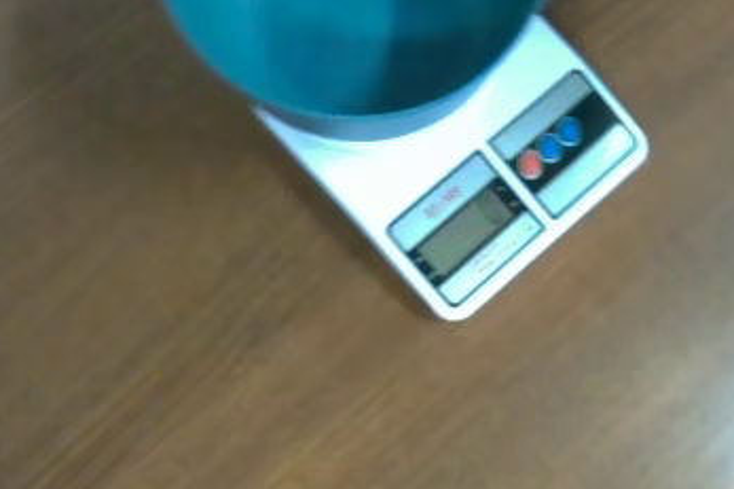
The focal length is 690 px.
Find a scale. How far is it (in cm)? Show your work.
Position in the image: (464, 193)
Edges: (354, 221), (561, 36)
Span in pixels = sqrt((561 - 354)**2 + (221 - 36)**2) = 278 px
Real span ~ 15.4 cm
Distance = focal length * real span / span in pixels = 690 * 15.4 / 278 = 38.2 cm
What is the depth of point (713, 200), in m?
0.393
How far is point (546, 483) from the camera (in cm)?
36.4
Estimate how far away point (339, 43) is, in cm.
35.4
